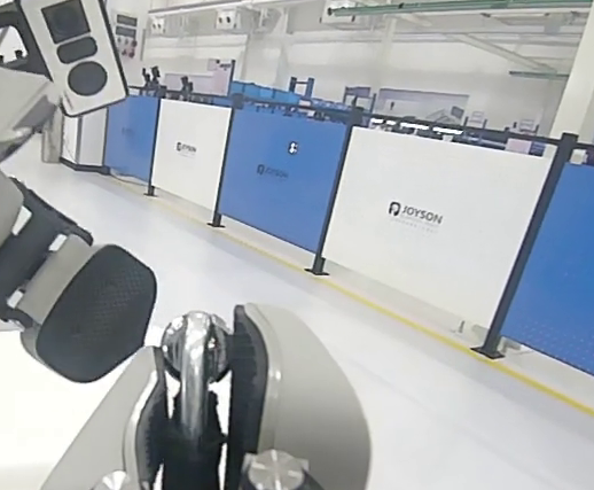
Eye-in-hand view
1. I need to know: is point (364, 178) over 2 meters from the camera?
Yes
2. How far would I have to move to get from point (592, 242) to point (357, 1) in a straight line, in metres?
4.08 meters
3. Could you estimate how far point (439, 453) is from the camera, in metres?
2.06 meters
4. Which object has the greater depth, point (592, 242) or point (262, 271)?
Point (262, 271)
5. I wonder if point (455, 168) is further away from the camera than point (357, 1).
No
